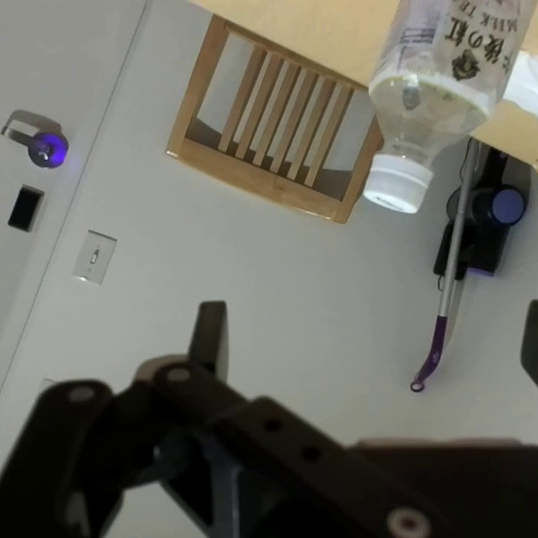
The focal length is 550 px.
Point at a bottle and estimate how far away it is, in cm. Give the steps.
Position in the image: (441, 77)
Endpoints: (375, 71), (489, 114)
Span in pixels = √((489 - 375)² + (114 - 71)²) = 122 px
Real span ≈ 5.9 cm
Distance = focal length × real span / span in pixels = 550 × 5.9 / 122 = 26.6 cm
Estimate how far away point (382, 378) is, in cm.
150.2
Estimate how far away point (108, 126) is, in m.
1.397
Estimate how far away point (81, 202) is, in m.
1.384
